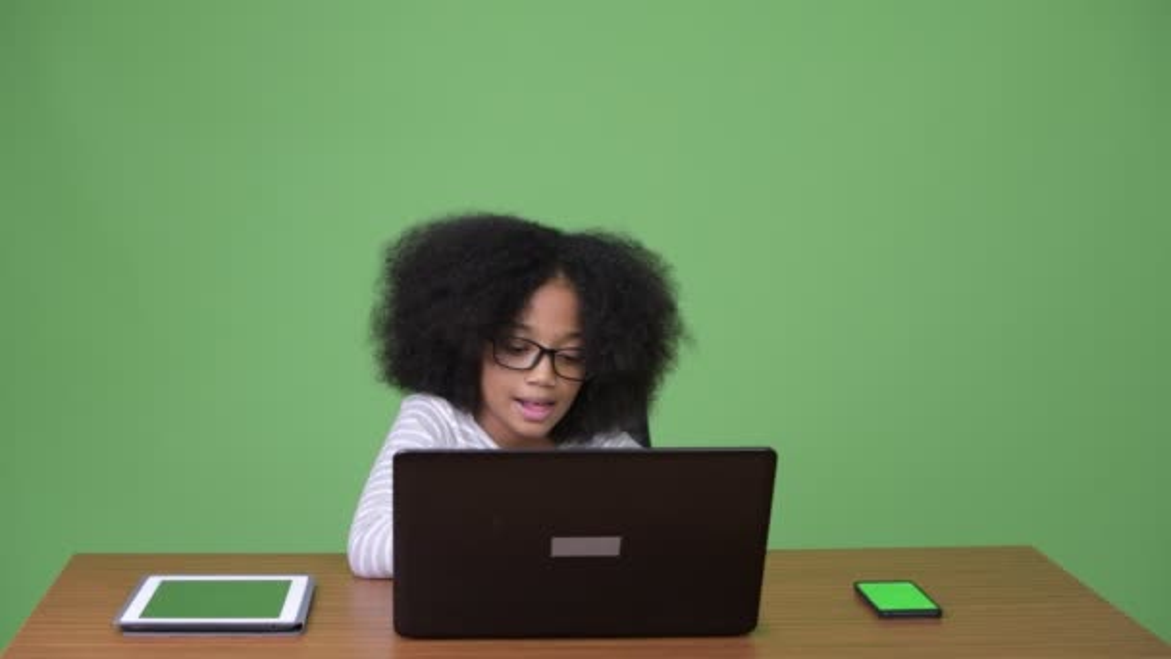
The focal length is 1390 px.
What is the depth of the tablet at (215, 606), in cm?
184.0
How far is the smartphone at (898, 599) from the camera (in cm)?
192.8
